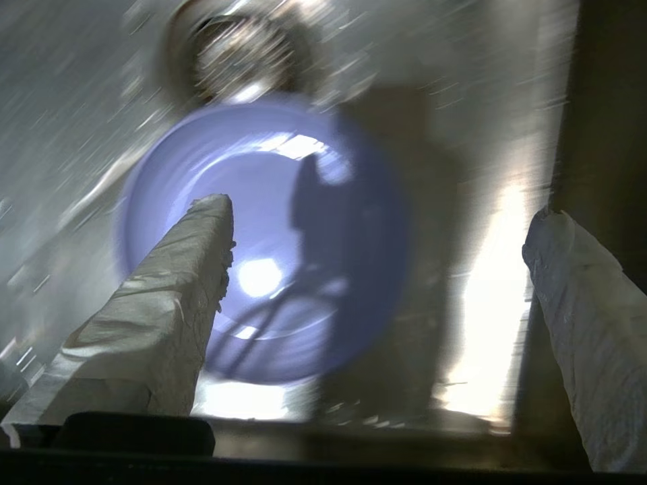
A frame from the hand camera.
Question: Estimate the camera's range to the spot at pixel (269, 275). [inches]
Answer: 12.9 inches

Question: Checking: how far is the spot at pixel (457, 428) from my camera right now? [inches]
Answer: 13.1 inches

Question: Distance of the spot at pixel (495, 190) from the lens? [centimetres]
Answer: 31.8 centimetres

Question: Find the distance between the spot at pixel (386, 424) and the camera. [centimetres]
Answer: 33.2 centimetres

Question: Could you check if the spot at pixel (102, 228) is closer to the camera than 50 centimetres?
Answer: yep

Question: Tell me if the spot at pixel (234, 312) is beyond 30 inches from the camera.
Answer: nope

